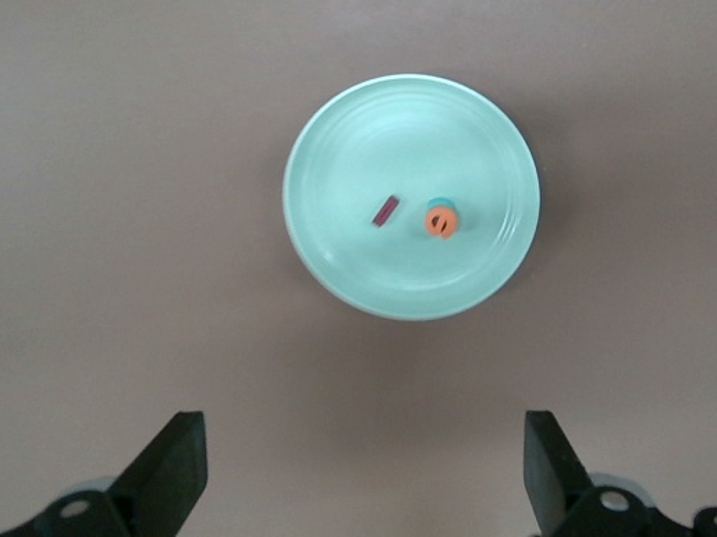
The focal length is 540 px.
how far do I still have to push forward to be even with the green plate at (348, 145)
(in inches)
That'd be 10.6 inches.

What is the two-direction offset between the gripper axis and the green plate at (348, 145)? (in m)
It's 0.031 metres to the left and 0.097 metres up in the gripper's frame.

